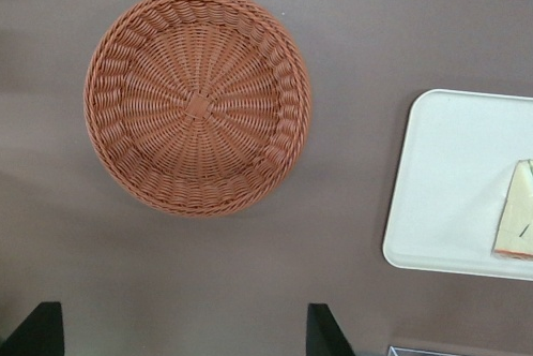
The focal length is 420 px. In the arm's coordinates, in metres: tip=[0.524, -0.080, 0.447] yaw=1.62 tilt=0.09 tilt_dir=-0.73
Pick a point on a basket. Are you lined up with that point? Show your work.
Basket: pixel (198, 95)
Going straight down, the gripper lands at: (227, 143)
Error right in the image ≈ -0.039 m
Error up in the image ≈ 0.066 m
Image right, in the arm's axes = (cos(yaw), sin(yaw)) = (cos(1.62), sin(1.62)) = (-0.049, 0.999)
Image up, in the arm's axes = (-sin(yaw), cos(yaw)) = (-0.999, -0.049)
Move = error right * image right + error up * image up = -0.039 * (-0.049, 0.999) + 0.066 * (-0.999, -0.049) = (-0.064, -0.042) m
Target = tip + move = (0.524, -0.080) + (-0.064, -0.042) = (0.460, -0.122) m
Length of the move = sqrt((-0.064)^2 + (-0.042)^2) = 0.077 m
Lined up (within 0.02 m)? 0.077 >= 0.02, so no
